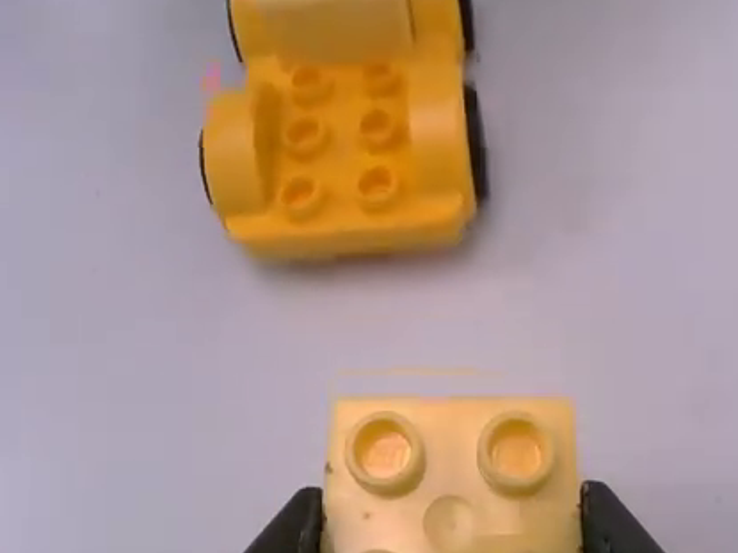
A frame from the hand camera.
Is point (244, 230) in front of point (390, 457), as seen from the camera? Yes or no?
No.
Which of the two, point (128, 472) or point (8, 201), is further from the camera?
point (8, 201)
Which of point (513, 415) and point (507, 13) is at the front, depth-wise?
point (513, 415)
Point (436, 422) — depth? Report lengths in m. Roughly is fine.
0.09
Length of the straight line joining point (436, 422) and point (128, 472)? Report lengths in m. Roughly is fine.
0.09
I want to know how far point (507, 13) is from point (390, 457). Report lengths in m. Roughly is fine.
0.14
